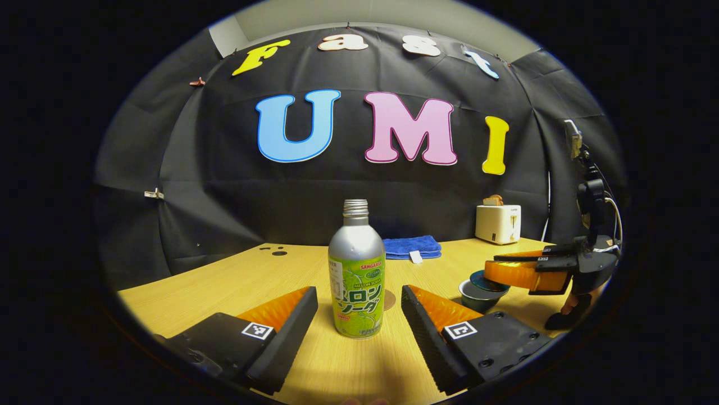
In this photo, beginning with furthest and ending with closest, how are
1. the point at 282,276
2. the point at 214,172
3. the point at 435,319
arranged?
the point at 214,172, the point at 282,276, the point at 435,319

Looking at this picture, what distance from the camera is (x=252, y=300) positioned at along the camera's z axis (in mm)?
257

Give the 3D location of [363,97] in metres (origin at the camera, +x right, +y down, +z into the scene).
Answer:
(0.018, -0.456, 0.554)

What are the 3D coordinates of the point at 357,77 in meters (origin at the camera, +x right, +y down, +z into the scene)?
(-0.005, -0.577, 0.539)

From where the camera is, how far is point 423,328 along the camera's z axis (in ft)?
0.27

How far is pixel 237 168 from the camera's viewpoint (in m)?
0.55

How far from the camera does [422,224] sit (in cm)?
66.9

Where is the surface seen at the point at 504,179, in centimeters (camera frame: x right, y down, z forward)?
(70.6, -14.9, 65.5)

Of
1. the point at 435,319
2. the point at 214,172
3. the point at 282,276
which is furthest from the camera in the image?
the point at 214,172

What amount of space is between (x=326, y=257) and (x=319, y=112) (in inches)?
22.23

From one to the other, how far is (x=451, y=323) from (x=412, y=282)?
306 mm

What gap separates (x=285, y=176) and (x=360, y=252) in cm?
51.8

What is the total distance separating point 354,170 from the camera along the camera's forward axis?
60.1cm

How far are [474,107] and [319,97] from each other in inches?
26.43

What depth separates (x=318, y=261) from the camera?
515mm

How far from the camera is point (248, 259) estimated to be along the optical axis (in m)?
0.48

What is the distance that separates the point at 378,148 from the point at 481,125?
1.690ft

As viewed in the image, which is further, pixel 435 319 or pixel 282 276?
pixel 282 276

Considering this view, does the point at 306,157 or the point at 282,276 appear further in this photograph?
the point at 306,157

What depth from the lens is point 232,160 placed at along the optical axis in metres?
0.55

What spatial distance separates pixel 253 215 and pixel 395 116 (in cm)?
67.9

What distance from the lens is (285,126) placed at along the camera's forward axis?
549mm

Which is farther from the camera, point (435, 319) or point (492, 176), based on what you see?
point (492, 176)
